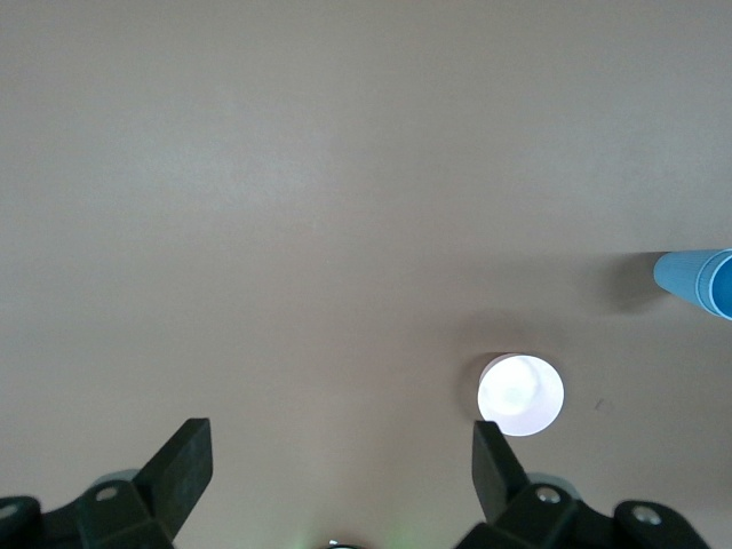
Camera distance of point (686, 63)?
=> Around 58.1 centimetres.
What's the range from the camera to point (243, 117)?
=> Looks like 60.9 centimetres.
Report the depth value at point (590, 301).
=> Close to 63.4 centimetres.
What's the distance from my viewpoint to point (269, 434)?
=> Depth: 68.1 centimetres.
how about point (34, 196), is it farther than 100 centimetres from the camera
Yes or no?
=> no
What distance is point (395, 303) from the camera at?
=> Roughly 64.4 centimetres.
Tell me the distance from the viewpoint to point (364, 180).
=> Roughly 61.7 centimetres from the viewpoint.
What is the distance between point (686, 63) and point (34, 196), measured point to point?
=> Approximately 91.9 centimetres.
